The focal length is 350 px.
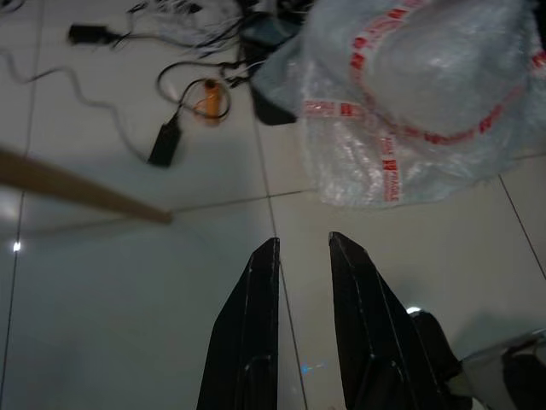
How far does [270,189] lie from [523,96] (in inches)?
23.93

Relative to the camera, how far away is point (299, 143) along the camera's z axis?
870mm

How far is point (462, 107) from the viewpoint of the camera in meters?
0.672

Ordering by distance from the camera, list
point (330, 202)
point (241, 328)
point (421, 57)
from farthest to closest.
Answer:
point (330, 202) → point (421, 57) → point (241, 328)

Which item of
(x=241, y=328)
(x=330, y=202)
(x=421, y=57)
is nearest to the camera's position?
(x=241, y=328)

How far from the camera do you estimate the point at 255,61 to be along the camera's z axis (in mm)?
958

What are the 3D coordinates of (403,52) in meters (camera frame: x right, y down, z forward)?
(0.234, -0.279, 0.642)

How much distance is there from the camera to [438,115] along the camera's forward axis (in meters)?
0.688

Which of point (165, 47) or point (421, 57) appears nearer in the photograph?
point (421, 57)

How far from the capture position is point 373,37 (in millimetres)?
708

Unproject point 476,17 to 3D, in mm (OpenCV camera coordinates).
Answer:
(351, -327, 613)

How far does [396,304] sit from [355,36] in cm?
76.4

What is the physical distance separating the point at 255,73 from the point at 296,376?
72.8 centimetres

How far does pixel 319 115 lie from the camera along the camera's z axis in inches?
33.66

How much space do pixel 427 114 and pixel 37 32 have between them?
1.083 meters

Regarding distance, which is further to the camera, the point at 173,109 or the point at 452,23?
the point at 173,109

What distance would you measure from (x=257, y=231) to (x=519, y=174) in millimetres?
677

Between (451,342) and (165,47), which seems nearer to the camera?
(451,342)

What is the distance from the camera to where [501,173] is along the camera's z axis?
882 mm

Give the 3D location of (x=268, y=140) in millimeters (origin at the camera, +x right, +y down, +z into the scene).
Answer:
(-22, -161, 893)

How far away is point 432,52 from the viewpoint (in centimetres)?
61.2

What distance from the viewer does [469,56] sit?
0.607m

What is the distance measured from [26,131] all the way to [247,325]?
41.36 inches
